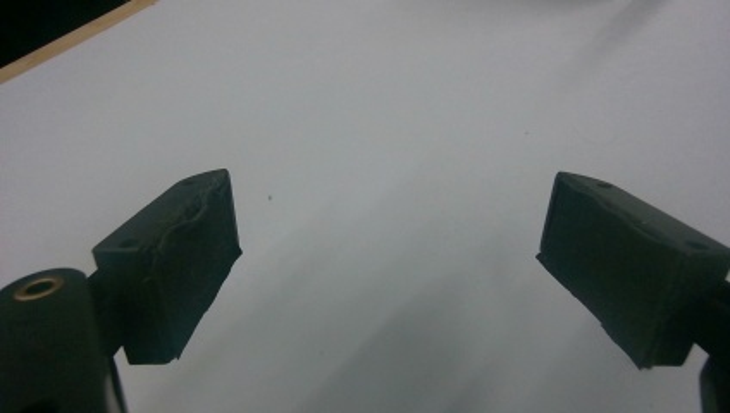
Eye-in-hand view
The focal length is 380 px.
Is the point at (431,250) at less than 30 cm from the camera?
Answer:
Yep.
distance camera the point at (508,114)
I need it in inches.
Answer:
About 7.2 in.
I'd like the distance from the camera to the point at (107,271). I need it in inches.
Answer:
About 2.6 in.
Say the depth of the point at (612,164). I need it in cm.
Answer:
About 15.5 cm.
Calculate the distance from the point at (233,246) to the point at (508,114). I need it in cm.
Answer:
About 14.6 cm.
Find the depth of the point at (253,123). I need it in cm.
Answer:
About 21.5 cm.
